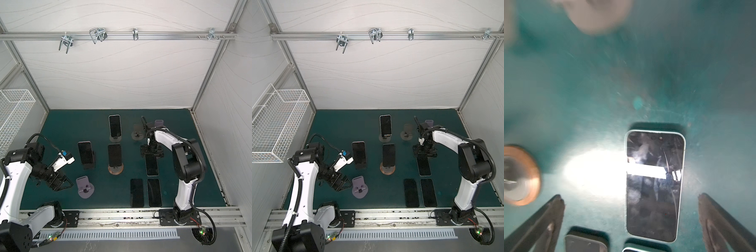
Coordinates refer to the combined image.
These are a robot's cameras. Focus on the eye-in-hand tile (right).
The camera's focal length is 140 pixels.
1. How wide does the mint-edged phone at (654, 185) measure?
(A) 0.12 meters
(B) 0.07 meters
(C) 0.03 meters
(D) 0.04 meters
(B)
2. Let me know the depth of the mint-edged phone at (654, 185).
(A) 0.13 meters
(B) 0.09 meters
(C) 0.19 meters
(D) 0.27 meters
(C)
3. What's the physical length of the mint-edged phone at (654, 185)?
(A) 0.16 meters
(B) 0.04 meters
(C) 0.08 meters
(D) 0.02 meters
(A)
